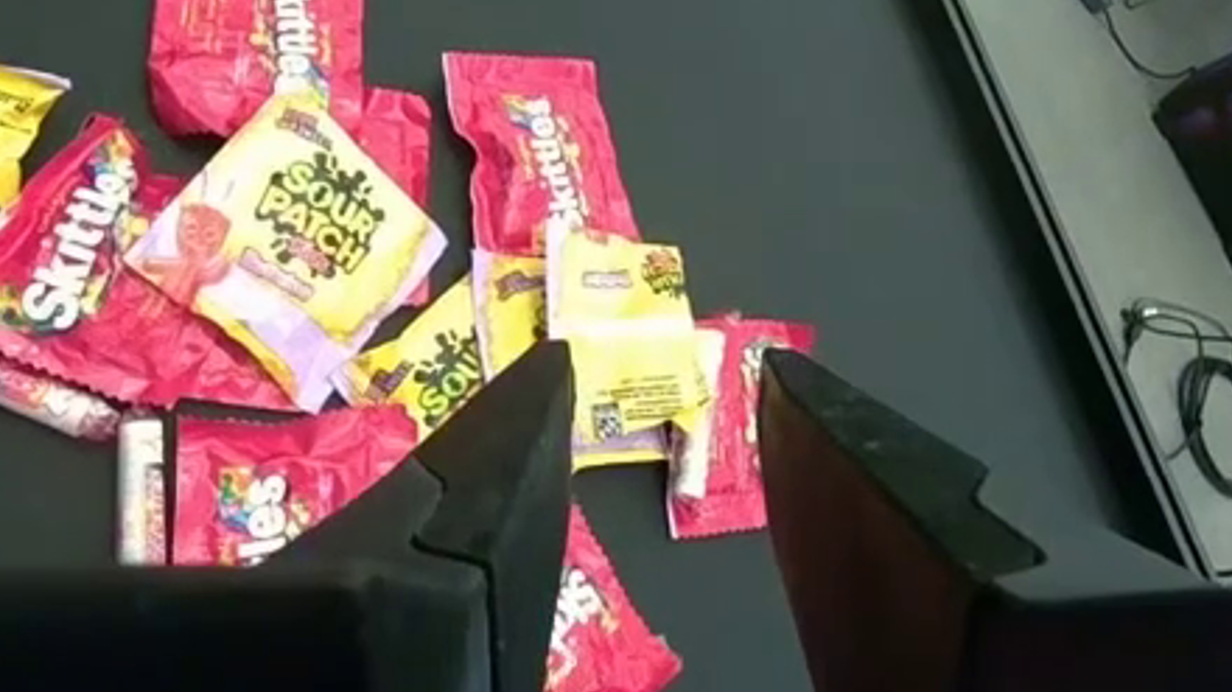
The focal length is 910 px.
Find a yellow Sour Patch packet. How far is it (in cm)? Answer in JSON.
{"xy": [617, 289], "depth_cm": 33.7}
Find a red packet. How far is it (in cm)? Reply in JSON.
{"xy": [522, 102], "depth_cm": 36.3}
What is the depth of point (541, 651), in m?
0.083
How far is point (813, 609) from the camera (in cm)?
8.6
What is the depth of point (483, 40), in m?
0.377
